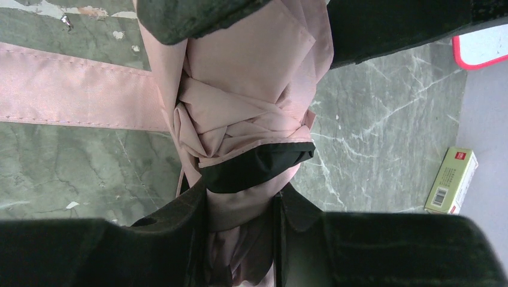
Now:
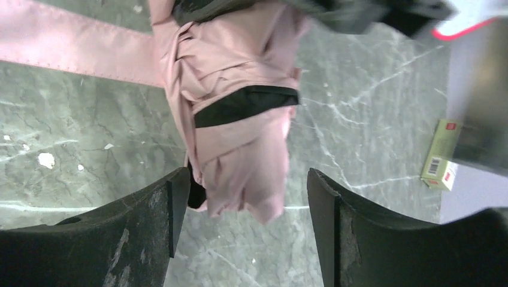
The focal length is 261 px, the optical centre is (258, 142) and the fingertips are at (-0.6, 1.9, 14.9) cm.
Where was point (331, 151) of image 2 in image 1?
[336, 188]
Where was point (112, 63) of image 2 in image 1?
[83, 106]
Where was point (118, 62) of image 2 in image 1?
[90, 105]
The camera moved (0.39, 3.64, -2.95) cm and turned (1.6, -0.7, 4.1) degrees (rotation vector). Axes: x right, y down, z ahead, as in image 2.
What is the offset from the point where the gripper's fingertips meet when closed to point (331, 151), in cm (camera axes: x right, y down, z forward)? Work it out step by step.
Match in image 1: (336, 188)
Lens distortion: small
Without the rotation = (336, 188) rotated by (-1.6, 0.7, -4.1) degrees = (343, 190)
Shift in y = 190 − 151 = 39 px
Pixels from centre = 190 − 142 = 48 px
Depth = (focal length × move down − pixels from centre × move ahead) / shift = (261 × 3.64 − 48 × (-2.95)) / 39 = (950.04 − (-141.6)) / 39 = 1091.64 / 39 = 28.0 cm
Right of the camera = (x − centre x) × depth / focal length = (331 − 258) × 28.0 / 261 = 7.8 cm
Down from the camera = (y − centre y) × depth / focal length = (151 − 142) × 28.0 / 261 = 1.0 cm
From the fingertips = (right, down, depth) − fingertips = (7.8, 1.0, 28.0) − (-0.6, 1.9, 14.9) = (8.4, -0.9, 13.1) cm
Between the fingers? no
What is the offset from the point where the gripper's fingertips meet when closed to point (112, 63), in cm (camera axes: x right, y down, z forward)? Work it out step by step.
Match in image 1: (83, 106)
Lens distortion: small
Without the rotation = (83, 106) rotated by (-1.6, 0.7, -4.1) degrees = (86, 126)
Shift in y = 126 − 63 = 63 px
Pixels from centre = 126 − 142 = -16 px
Depth = (focal length × move down − pixels from centre × move ahead) / shift = (261 × 3.64 − (-16) × (-2.95)) / 63 = (950.04 − 47.2) / 63 = 902.84 / 63 = 14.3 cm
Right of the camera = (x − centre x) × depth / focal length = (112 − 258) × 14.3 / 261 = -8.0 cm
Down from the camera = (y − centre y) × depth / focal length = (63 − 142) × 14.3 / 261 = -4.3 cm
From the fingertips = (right, down, depth) − fingertips = (-8.0, -4.3, 14.3) − (-0.6, 1.9, 14.9) = (-7.4, -6.2, -0.6) cm
Between the fingers? no
